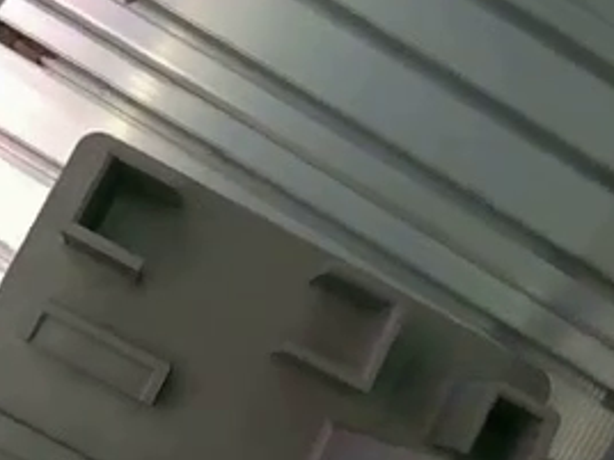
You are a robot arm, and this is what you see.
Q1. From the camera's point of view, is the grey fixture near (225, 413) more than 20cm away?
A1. yes

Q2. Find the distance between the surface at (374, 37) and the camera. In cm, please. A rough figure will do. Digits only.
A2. 40

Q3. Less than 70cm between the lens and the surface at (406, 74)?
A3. yes

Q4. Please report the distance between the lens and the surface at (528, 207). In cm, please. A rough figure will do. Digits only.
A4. 40

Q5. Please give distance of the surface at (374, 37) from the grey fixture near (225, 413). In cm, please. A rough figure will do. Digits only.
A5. 17

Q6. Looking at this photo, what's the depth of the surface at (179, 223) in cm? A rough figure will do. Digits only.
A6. 36

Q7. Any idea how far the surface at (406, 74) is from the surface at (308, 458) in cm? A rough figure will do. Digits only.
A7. 16

